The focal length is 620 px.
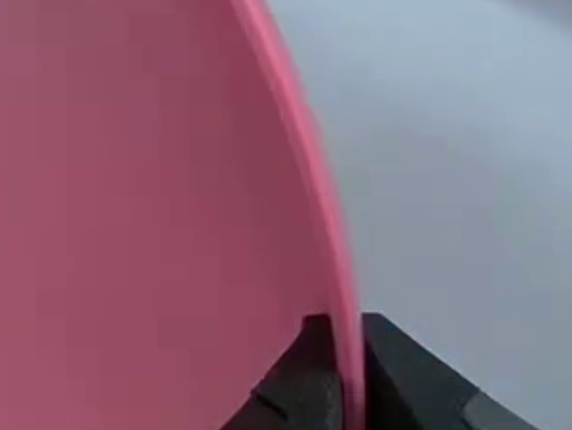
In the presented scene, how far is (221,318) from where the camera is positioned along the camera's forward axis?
11.8cm

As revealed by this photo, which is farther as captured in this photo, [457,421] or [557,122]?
[557,122]

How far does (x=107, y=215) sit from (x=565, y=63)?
14.6cm

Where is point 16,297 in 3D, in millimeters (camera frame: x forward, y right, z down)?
(145, -64, 20)

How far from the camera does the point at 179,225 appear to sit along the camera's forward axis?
11.9cm

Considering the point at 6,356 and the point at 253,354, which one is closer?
the point at 253,354

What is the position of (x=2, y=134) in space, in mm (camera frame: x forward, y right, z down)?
(135, -61, -17)

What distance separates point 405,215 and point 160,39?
0.375 feet

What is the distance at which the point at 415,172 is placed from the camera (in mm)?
201

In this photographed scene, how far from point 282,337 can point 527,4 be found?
0.147 meters

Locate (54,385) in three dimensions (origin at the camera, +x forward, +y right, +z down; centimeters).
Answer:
(14.5, -5.5, 4.0)

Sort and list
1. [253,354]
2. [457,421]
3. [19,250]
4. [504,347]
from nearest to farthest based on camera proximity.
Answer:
[457,421] → [253,354] → [19,250] → [504,347]

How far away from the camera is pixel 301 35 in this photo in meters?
0.223

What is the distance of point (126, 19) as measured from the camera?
111mm

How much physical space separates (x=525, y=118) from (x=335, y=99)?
2.44 inches

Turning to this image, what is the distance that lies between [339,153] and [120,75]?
107 millimetres

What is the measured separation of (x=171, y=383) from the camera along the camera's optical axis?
12.8cm

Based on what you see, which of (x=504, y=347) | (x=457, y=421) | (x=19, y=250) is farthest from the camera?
(x=504, y=347)

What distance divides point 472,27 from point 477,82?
19 millimetres

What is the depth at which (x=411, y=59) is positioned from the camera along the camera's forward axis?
0.208 metres

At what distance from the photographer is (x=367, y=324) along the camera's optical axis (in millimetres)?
100

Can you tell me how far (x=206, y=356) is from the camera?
0.122 m

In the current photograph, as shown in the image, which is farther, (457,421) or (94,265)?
(94,265)
